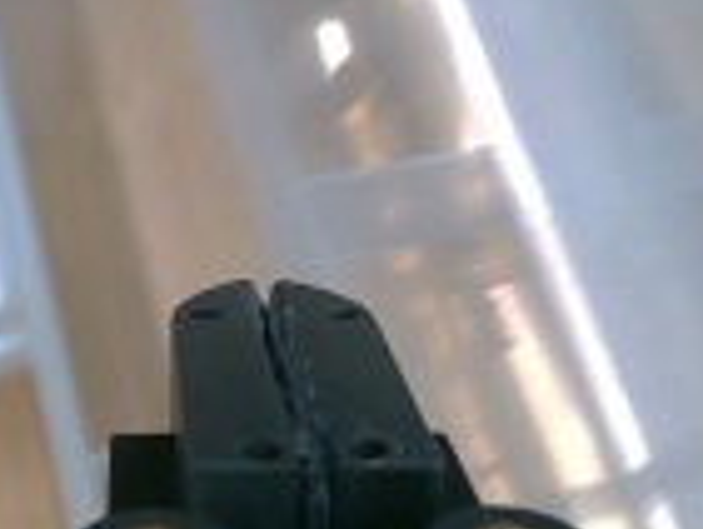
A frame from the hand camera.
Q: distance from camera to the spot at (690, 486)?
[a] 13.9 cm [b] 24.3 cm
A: b
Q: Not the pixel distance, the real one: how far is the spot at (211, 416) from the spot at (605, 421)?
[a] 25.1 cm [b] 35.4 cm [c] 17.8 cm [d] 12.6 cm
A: c
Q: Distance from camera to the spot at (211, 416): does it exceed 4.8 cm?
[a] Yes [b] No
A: a
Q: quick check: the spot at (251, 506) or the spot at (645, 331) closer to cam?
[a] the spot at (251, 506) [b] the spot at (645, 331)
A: a
